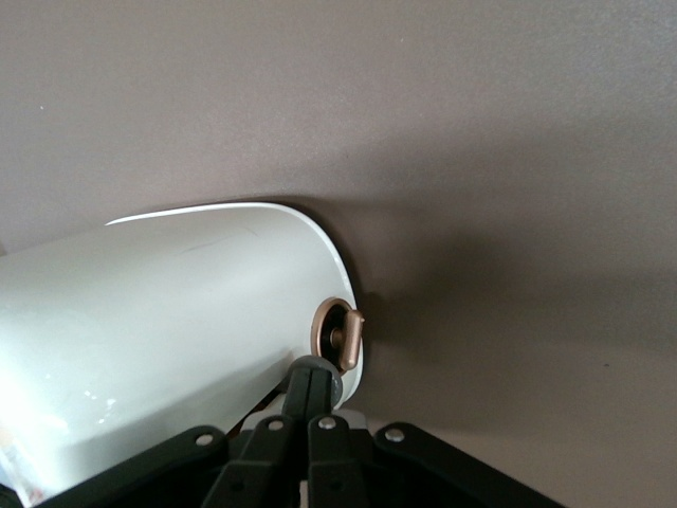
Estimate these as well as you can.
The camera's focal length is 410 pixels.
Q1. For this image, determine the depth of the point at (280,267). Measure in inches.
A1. Approximately 7.2 inches

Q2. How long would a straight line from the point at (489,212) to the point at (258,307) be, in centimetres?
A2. Approximately 11.3 centimetres

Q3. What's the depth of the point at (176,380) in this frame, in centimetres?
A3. Approximately 13.2 centimetres

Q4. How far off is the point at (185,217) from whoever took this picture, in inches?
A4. Approximately 8.3 inches

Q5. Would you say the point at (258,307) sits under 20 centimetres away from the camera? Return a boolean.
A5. True

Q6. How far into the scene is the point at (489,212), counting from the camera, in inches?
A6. Approximately 7.4 inches

